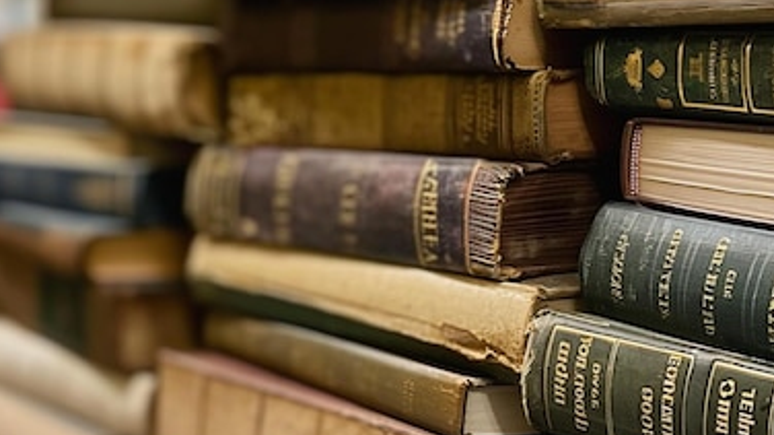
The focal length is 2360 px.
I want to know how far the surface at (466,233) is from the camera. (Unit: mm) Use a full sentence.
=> The surface at (466,233) is at a depth of 1100 mm.
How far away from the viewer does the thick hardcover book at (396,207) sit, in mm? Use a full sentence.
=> From the viewpoint of this photo, the thick hardcover book at (396,207) is 1142 mm away.
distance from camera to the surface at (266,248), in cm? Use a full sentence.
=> From the lens, the surface at (266,248) is about 125.1 cm away.
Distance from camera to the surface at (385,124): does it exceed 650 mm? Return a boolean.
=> True
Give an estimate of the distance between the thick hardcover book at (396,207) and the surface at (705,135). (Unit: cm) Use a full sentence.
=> The thick hardcover book at (396,207) and the surface at (705,135) sit about 17.9 cm from each other.
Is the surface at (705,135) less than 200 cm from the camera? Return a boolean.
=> True
